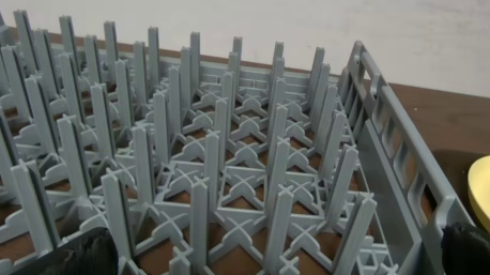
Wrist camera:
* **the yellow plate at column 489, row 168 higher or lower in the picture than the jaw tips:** Higher.
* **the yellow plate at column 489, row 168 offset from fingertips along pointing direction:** 0.264 meters.
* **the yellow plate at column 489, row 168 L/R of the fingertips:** Right.
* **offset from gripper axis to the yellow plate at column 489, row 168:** Right by 0.247 meters; down by 0.154 meters.
